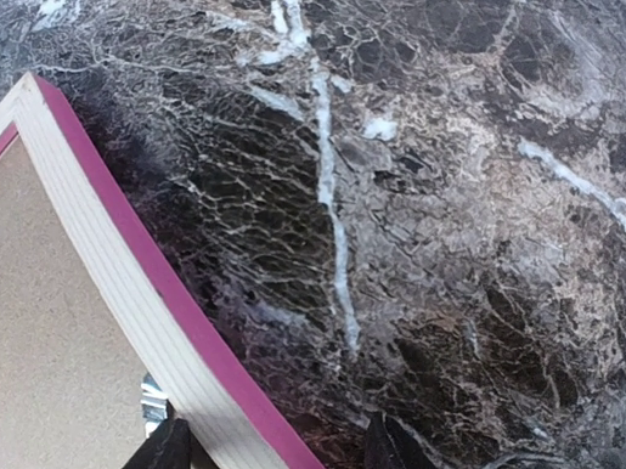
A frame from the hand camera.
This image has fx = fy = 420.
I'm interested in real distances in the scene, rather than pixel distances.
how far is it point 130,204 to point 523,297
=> 11.8 centimetres
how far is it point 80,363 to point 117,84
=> 9.7 centimetres
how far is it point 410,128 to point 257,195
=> 4.7 centimetres
